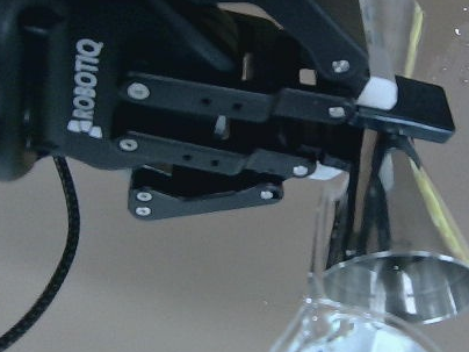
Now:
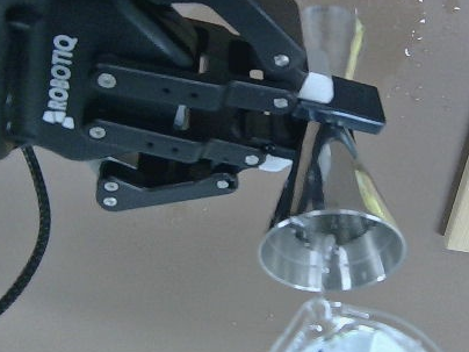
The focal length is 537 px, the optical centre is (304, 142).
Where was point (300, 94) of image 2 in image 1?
[358, 101]
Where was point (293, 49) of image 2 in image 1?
[355, 53]
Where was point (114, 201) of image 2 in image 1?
[147, 211]
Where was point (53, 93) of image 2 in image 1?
[78, 102]
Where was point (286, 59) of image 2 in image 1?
[346, 65]
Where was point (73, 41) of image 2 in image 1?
[99, 45]
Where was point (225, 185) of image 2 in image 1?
[270, 195]
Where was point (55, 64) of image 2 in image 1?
[78, 71]
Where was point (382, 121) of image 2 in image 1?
[451, 129]
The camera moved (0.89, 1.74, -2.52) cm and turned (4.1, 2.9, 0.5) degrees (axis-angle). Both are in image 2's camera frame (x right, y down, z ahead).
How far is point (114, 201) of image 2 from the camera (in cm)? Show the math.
In image 1: (147, 211)
Lens distortion: small
Corrected for the turn = (147, 211) rotated by (-4.1, -2.9, -0.5) degrees = (116, 254)
Shift in y = 254 - 201 = 53 px
Pixels from centre = 254 - 142 = 112 px
Depth = (focal length · move down - pixels from centre · move ahead) / shift = (537 · 1.74 - 112 · (-2.52)) / 53 = (934.38 - (-282.24)) / 53 = 1216.62 / 53 = 23.0 cm
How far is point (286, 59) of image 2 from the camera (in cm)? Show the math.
In image 1: (346, 65)
Lens distortion: small
Corrected for the turn = (346, 65) rotated by (-4.1, -2.9, -0.5) degrees = (318, 104)
Shift in y = 104 - 59 = 45 px
Pixels from centre = 104 - 142 = -38 px
Depth = (focal length · move down - pixels from centre · move ahead) / shift = (537 · 1.74 - (-38) · (-2.52)) / 45 = (934.38 - 95.76) / 45 = 838.62 / 45 = 18.6 cm
